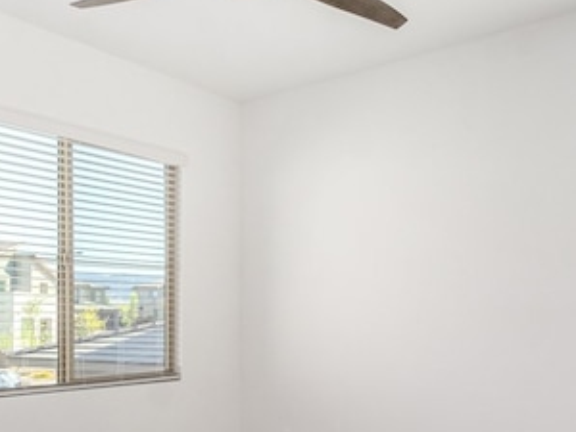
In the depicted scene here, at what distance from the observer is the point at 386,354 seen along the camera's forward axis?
151 inches

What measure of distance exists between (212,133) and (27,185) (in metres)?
1.43

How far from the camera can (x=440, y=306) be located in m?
3.64

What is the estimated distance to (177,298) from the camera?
4287 mm

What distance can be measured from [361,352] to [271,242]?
106cm

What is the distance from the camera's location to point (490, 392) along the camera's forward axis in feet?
11.0

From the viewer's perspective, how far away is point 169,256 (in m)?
4.33

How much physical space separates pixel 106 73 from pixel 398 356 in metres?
2.42

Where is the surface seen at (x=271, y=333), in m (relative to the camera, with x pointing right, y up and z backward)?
(-0.11, -0.83, -4.47)

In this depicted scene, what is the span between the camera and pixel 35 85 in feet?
11.9

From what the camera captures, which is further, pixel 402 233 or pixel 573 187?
pixel 402 233

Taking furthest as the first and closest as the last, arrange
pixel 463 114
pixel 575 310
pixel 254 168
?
pixel 254 168 → pixel 463 114 → pixel 575 310

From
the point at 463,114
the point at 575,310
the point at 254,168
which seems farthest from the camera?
the point at 254,168

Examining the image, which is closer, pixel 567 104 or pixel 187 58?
pixel 567 104

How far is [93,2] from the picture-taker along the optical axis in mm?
2635

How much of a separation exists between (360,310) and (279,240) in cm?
83

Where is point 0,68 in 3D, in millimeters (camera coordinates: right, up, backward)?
(-1463, 741, -3496)

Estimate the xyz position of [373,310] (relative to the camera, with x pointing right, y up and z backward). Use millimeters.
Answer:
(540, -594, -3957)

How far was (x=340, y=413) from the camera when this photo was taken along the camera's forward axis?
13.2 ft

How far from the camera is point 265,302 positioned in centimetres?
453

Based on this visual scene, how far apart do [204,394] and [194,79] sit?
2.11 meters

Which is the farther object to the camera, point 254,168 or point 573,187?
point 254,168

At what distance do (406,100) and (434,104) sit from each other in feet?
0.67
